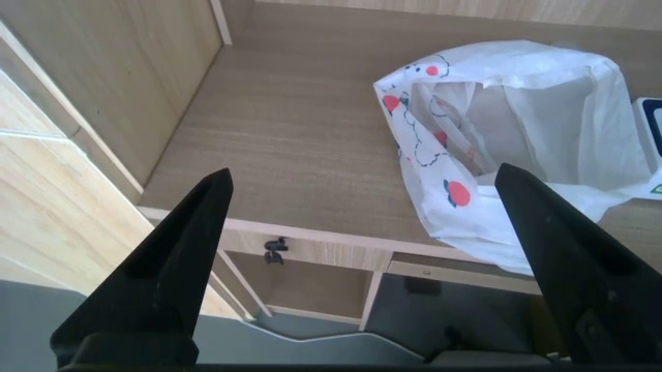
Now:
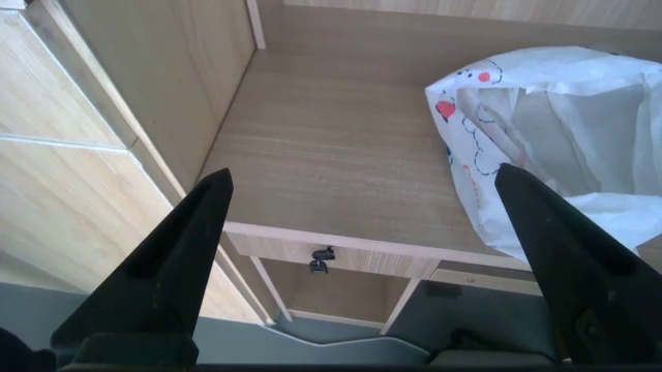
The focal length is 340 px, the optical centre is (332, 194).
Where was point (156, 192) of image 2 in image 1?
[106, 182]
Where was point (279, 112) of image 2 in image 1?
[239, 106]
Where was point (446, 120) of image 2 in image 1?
[391, 113]
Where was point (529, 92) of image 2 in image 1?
[486, 86]
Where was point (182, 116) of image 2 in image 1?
[133, 108]
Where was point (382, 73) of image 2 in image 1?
[344, 69]
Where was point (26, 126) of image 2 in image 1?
out of view
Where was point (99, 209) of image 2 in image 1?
[56, 200]
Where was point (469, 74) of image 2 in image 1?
[416, 69]
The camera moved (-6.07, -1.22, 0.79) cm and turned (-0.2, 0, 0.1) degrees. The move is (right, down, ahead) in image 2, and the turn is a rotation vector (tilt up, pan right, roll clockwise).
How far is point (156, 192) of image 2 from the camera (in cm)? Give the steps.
In image 1: (106, 182)
Lens distortion: small
With the camera's turn undone = (106, 182) rotated by (0.2, 0, -0.1) degrees = (106, 181)
Disparity in x = 106 - 156 = -50 px
Pixels from centre = 106 - 332 = -226 px
Depth = (focal length * move right - pixels from centre * move ahead) / disparity = (340 * (-6.07) - (-226) * 0.79) / (-50) = (-2063.8 - (-178.54)) / (-50) = -1885.26 / (-50) = 37.7 cm
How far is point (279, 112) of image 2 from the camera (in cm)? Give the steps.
In image 1: (239, 106)
Lens distortion: small
With the camera's turn undone = (239, 106) rotated by (0.2, 0, -0.1) degrees = (239, 105)
Disparity in x = 239 - 279 = -40 px
Pixels from centre = 239 - 332 = -93 px
Depth = (focal length * move right - pixels from centre * move ahead) / disparity = (340 * (-6.07) - (-93) * 0.79) / (-40) = (-2063.8 - (-73.47)) / (-40) = -1990.33 / (-40) = 49.8 cm
